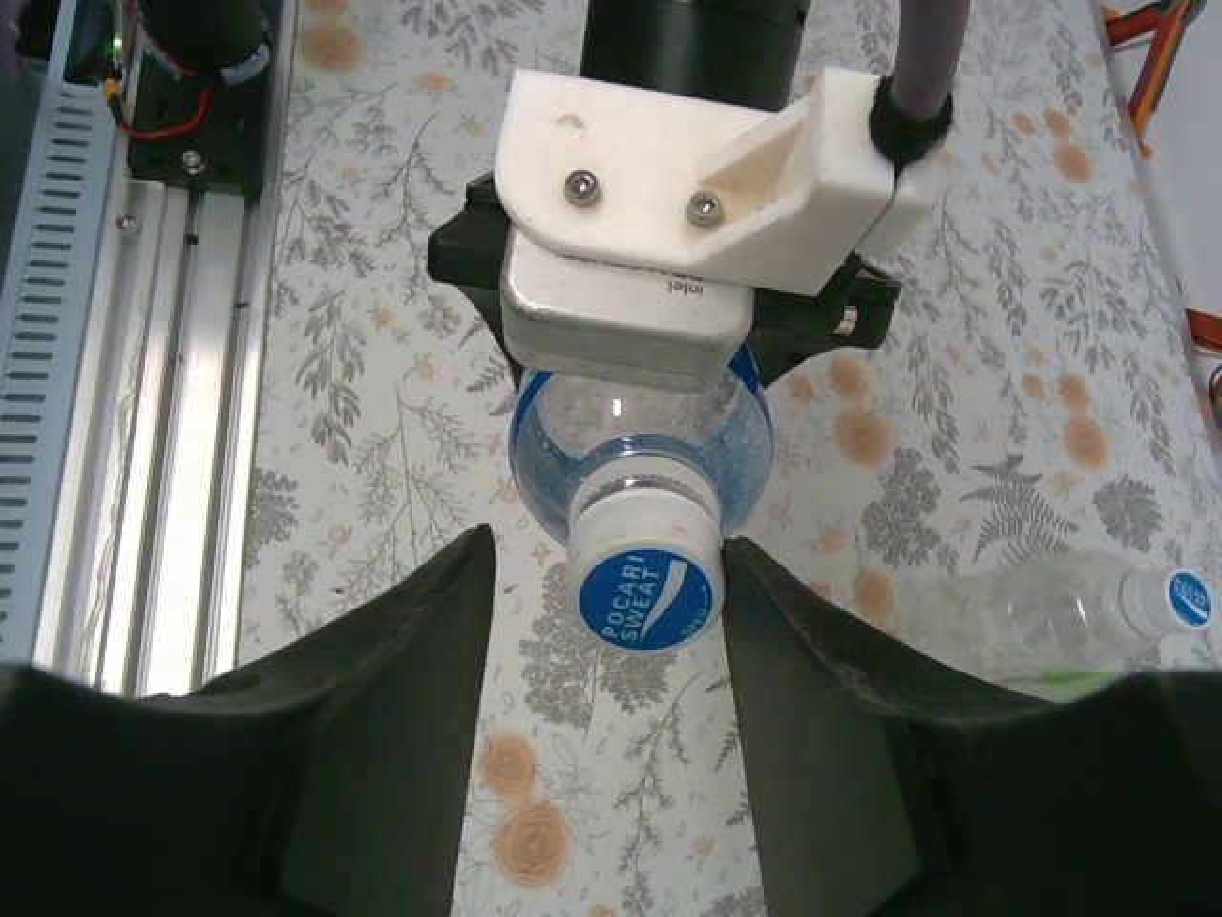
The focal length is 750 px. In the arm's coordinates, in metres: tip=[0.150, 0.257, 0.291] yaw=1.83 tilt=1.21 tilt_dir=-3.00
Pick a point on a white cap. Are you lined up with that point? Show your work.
White cap: at (646, 581)
Spot straight below the gripper: (605, 552)
Offset right in the picture ~ 0.004 m
Offset up in the picture ~ -0.007 m
Picture right, in the arm's axes = (cos(yaw), sin(yaw)) = (cos(1.83), sin(1.83)) = (-0.256, 0.967)
Picture up, in the arm's axes = (-sin(yaw), cos(yaw)) = (-0.967, -0.256)
Move = offset right * picture right + offset up * picture up = 0.004 * (-0.256, 0.967) + (-0.007) * (-0.967, -0.256) = (0.006, 0.006) m
Target = tip + move = (0.150, 0.257) + (0.006, 0.006) = (0.156, 0.263) m
Length of the move = sqrt(0.006**2 + 0.006**2) = 0.008 m
Lined up (within 0.02 m)? 0.008 < 0.02, so yes
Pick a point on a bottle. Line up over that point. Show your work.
Bottle: at (634, 476)
Spot straight below the gripper: (605, 552)
Offset right in the picture ~ 0.004 m
Offset up in the picture ~ 0.014 m
Picture right, in the arm's axes = (cos(yaw), sin(yaw)) = (cos(1.83), sin(1.83)) = (-0.256, 0.967)
Picture up, in the arm's axes = (-sin(yaw), cos(yaw)) = (-0.967, -0.256)
Move = offset right * picture right + offset up * picture up = 0.004 * (-0.256, 0.967) + 0.014 * (-0.967, -0.256) = (-0.015, 0.000) m
Target = tip + move = (0.150, 0.257) + (-0.015, 0.000) = (0.135, 0.257) m
Length of the move = sqrt((-0.015)**2 + 0.000**2) = 0.015 m
Already lined up (within 0.02 m)? 0.015 < 0.02, so yes
